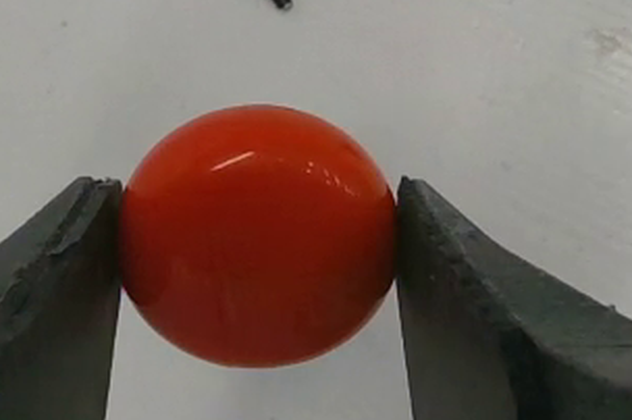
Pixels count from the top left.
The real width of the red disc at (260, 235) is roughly 5 cm.
